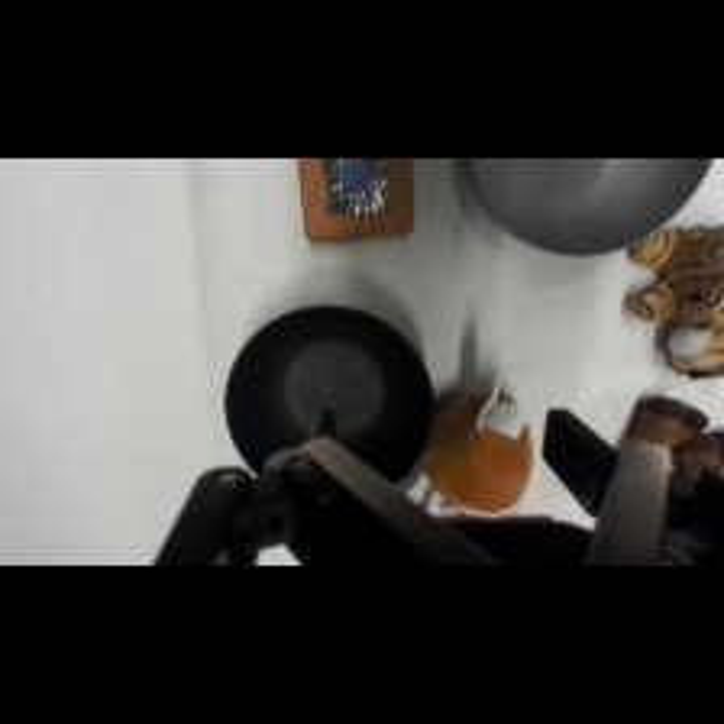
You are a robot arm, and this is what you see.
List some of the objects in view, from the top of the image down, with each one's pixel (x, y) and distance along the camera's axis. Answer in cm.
1. gray bowl: [557, 205], 33.8 cm
2. orange picture frame: [399, 221], 31.5 cm
3. black bowl: [357, 366], 37.9 cm
4. orange pumpkin: [479, 470], 31.7 cm

